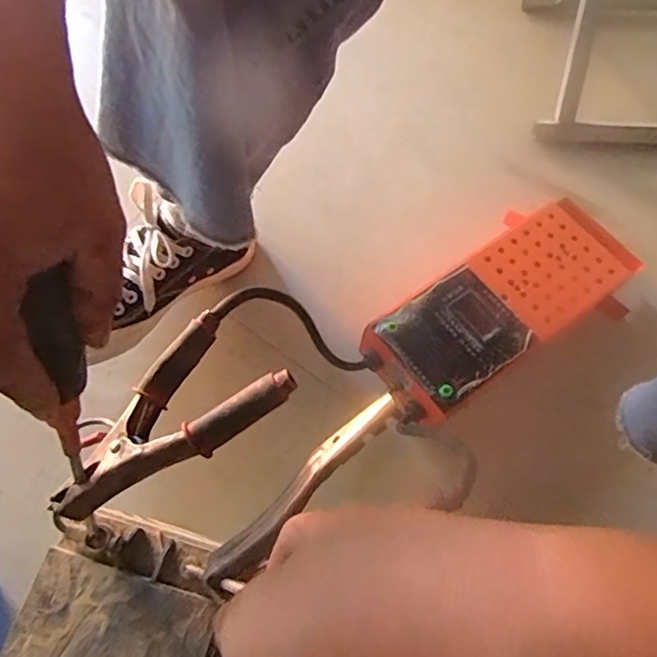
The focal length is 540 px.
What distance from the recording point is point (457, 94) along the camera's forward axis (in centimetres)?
70.8

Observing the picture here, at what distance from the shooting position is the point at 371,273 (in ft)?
1.992

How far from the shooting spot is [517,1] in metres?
0.754

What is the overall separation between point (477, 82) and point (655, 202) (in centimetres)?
26.9

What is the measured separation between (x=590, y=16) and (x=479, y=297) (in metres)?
0.348

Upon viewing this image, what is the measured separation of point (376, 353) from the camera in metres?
0.499

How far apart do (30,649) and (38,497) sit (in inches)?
9.50

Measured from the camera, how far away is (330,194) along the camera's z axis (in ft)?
2.099

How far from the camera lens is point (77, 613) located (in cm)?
30.3

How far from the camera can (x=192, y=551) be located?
0.324 m

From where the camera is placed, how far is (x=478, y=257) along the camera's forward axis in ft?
1.713

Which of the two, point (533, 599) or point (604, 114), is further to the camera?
point (604, 114)

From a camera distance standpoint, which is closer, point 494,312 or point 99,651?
point 99,651

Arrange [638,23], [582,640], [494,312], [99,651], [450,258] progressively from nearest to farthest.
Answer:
[582,640], [99,651], [494,312], [450,258], [638,23]

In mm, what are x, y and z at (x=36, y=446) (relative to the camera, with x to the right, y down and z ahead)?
(-283, 114, 522)

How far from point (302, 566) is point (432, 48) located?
0.744 m

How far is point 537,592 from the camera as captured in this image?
13.7cm

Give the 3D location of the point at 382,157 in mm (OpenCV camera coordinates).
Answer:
(67, -211, 664)

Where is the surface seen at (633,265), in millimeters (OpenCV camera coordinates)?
(308, -64, 543)

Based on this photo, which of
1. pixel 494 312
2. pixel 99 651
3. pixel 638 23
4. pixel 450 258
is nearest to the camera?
pixel 99 651

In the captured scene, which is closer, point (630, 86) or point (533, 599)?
point (533, 599)

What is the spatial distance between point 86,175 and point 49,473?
0.420m

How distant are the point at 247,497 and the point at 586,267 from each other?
1.299 ft
